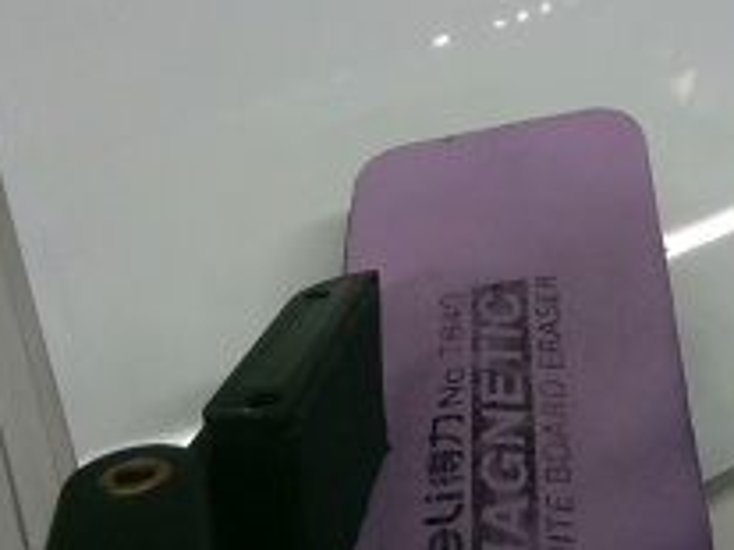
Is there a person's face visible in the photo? No, there is no face in view.
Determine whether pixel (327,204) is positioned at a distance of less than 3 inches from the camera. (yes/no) no
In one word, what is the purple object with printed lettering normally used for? Erasing
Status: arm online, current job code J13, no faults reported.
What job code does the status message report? The current job code is J13.
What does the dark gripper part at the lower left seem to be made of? Dark plastic
